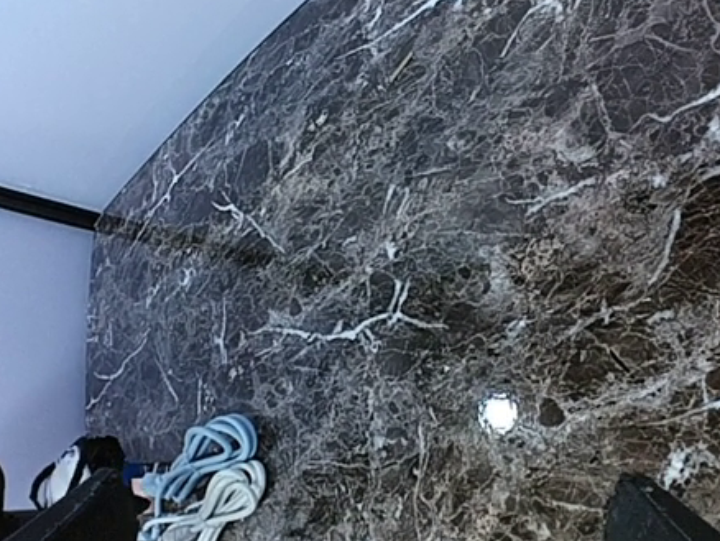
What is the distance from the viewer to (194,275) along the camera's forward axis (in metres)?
0.627

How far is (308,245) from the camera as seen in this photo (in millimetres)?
482

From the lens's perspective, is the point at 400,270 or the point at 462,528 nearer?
the point at 462,528

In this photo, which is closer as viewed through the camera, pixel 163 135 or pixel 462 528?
pixel 462 528

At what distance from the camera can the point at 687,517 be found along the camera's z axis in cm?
7.5

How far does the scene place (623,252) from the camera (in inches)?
11.04

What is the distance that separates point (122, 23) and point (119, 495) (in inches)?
25.81

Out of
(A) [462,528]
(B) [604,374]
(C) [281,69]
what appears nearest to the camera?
(B) [604,374]

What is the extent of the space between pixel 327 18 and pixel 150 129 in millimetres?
396

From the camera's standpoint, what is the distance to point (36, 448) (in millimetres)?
824

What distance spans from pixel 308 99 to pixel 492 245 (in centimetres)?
26.9

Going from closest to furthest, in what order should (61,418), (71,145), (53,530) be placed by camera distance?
(53,530), (71,145), (61,418)

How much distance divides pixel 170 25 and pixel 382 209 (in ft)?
1.311

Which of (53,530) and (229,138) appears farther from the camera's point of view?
(229,138)

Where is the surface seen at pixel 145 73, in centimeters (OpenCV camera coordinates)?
(-28.9, -25.9, 68.5)

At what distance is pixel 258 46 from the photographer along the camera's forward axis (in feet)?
2.053

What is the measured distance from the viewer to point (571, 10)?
0.324 metres

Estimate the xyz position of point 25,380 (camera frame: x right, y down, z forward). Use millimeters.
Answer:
(-577, 199, 849)

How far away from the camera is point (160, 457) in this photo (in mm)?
623

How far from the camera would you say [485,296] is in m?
0.342

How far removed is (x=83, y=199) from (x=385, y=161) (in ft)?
2.507

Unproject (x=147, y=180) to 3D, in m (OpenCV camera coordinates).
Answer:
(-0.324, -0.134, 0.809)

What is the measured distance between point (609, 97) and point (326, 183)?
25.3cm
